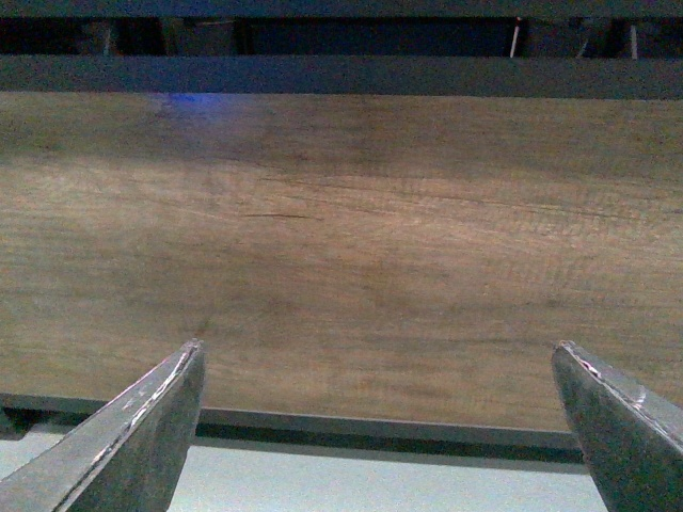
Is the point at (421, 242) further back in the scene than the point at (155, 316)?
nope
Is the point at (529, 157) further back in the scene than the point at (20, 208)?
nope
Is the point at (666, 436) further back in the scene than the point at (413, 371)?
nope
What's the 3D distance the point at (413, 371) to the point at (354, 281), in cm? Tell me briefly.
14.9 cm
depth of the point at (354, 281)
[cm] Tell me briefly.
44.5 cm or so.
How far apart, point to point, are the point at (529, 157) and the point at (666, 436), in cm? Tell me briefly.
Roughly 33.4 cm.
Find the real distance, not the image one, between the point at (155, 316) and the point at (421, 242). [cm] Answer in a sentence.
The distance is about 31.6 cm.
